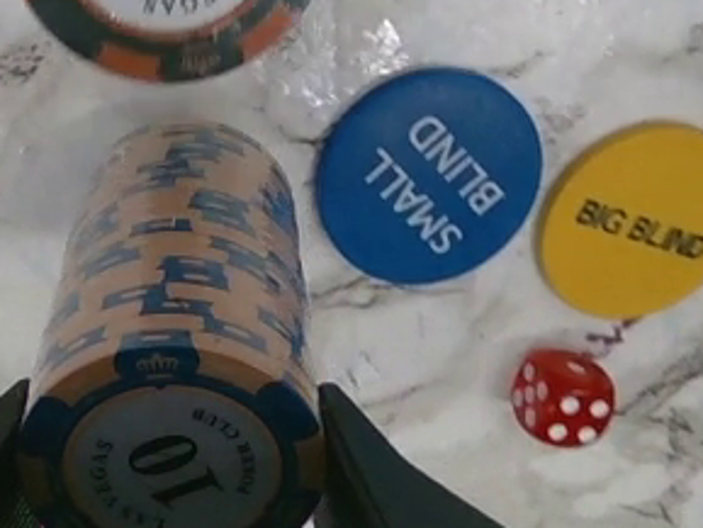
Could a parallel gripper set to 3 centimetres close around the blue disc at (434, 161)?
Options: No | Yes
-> No
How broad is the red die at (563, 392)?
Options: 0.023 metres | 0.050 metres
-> 0.023 metres
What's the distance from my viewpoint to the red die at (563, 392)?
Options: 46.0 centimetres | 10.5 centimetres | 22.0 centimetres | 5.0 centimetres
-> 22.0 centimetres
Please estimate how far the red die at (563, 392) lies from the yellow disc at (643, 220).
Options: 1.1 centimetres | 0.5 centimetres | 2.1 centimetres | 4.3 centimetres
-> 4.3 centimetres
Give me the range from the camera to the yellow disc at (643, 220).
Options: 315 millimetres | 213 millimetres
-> 213 millimetres
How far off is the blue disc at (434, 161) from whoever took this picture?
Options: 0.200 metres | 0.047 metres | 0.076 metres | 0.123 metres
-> 0.200 metres
